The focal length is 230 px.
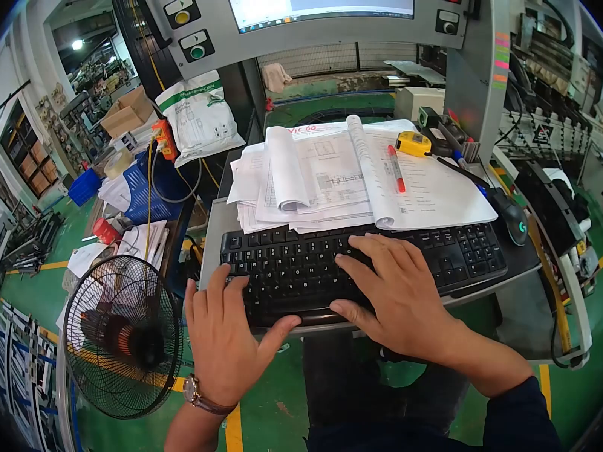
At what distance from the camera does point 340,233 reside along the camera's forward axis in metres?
0.33

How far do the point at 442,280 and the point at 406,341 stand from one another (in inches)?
4.13

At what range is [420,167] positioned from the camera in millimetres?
381

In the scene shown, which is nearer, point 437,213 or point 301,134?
point 437,213

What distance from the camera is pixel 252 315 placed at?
0.935 ft

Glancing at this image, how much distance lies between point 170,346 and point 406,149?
734mm

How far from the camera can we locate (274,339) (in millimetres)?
244

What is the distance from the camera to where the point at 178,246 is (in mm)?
891

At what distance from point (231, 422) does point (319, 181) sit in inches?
57.42

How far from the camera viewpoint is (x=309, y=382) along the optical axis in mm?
550

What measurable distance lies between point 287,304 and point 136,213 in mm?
906

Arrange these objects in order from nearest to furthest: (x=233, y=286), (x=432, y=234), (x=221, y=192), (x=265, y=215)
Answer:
(x=233, y=286) → (x=432, y=234) → (x=265, y=215) → (x=221, y=192)

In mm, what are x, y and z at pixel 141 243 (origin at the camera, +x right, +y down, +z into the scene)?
(-647, 67, 778)

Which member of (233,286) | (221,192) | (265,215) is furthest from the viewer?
(221,192)

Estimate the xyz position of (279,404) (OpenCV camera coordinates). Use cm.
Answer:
(-13.0, 100.8, 102.5)

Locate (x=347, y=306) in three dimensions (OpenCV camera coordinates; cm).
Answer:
(5.2, 9.2, 24.9)

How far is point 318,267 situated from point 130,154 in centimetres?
86.6

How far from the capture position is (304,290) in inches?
11.39

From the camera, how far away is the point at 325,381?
544 millimetres

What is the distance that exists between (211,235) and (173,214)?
61.4cm

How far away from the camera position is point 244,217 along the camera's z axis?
0.37 m

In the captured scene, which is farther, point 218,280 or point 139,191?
point 139,191

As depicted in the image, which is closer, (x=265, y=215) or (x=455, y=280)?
(x=455, y=280)
